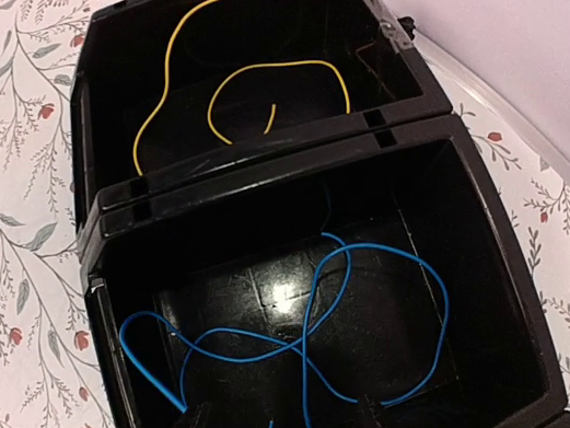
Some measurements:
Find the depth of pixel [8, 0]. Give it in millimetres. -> 303
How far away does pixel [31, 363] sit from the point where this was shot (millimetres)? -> 178
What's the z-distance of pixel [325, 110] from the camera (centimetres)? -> 21.9
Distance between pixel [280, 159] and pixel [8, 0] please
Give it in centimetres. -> 43.4
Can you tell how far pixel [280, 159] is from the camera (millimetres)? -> 126
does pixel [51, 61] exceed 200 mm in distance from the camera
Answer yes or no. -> yes
